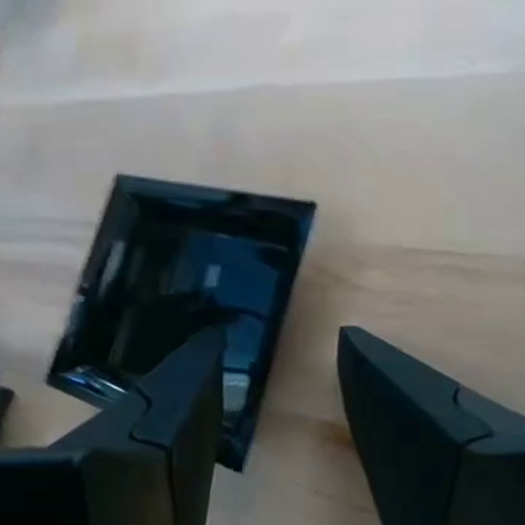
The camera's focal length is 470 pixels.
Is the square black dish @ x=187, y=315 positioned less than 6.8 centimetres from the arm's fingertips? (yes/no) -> Yes
